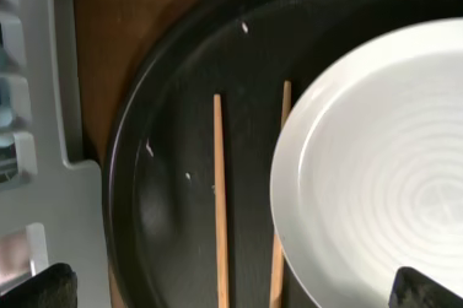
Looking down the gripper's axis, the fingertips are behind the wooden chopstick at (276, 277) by 136 mm.
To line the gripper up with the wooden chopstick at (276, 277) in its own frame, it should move 30 mm to the right and 127 mm down.
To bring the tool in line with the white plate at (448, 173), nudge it right.
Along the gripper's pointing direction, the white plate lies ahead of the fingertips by 110 mm.
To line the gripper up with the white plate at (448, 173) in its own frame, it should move 113 mm to the right and 31 mm down.
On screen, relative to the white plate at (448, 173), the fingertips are lower.
